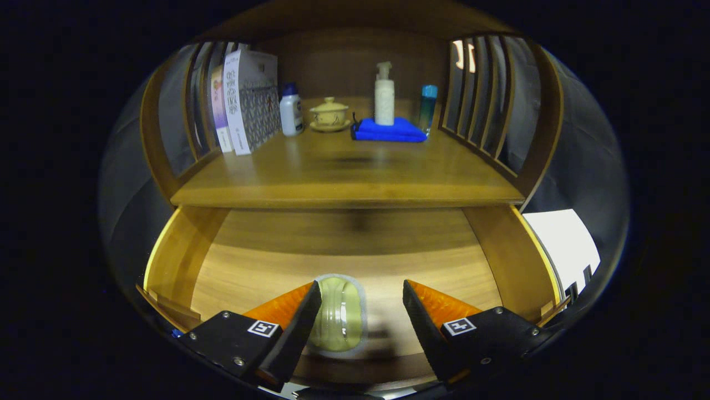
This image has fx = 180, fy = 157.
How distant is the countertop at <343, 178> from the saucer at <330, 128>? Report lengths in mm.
195

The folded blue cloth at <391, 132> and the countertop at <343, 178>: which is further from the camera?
folded blue cloth

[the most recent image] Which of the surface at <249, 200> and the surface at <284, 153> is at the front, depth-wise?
surface at <249, 200>

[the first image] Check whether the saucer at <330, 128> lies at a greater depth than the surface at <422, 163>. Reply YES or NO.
YES

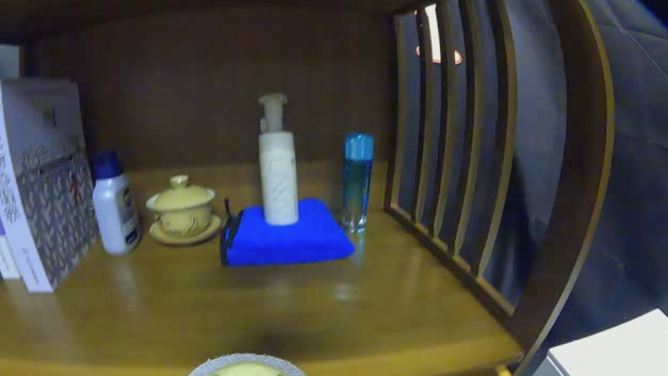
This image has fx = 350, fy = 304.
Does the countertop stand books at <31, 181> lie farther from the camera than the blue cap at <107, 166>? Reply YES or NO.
NO

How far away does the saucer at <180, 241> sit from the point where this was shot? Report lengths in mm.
362

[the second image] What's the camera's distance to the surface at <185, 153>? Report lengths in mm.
456

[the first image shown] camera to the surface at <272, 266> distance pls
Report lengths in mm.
232

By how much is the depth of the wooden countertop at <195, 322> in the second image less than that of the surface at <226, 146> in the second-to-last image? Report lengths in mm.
40

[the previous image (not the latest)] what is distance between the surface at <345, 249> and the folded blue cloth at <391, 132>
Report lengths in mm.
246

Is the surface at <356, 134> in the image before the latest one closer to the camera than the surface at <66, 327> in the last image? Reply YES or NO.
NO

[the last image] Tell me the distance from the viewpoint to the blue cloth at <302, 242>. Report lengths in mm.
364

